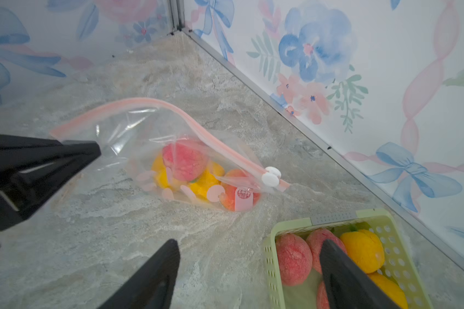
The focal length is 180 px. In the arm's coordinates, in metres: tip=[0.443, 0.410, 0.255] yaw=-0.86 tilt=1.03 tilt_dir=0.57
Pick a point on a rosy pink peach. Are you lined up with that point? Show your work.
Rosy pink peach: pixel (185, 160)
Spot straight below the gripper: (219, 260)
Error right in the image ≈ -0.062 m
Error up in the image ≈ 0.103 m
Image right, in the arm's axes = (cos(yaw), sin(yaw)) = (cos(-0.86), sin(-0.86)) = (0.652, -0.758)
Image up, in the arm's axes = (-sin(yaw), cos(yaw)) = (0.758, 0.652)
Move = error right * image right + error up * image up = -0.062 * (0.652, -0.758) + 0.103 * (0.758, 0.652) = (0.038, 0.114) m
Target = tip + move = (0.443, 0.410) + (0.038, 0.114) = (0.481, 0.524) m
Distance to move = sqrt(0.038^2 + 0.114^2) = 0.120 m
Lined up (within 0.02 m)? 0.120 >= 0.02, so no
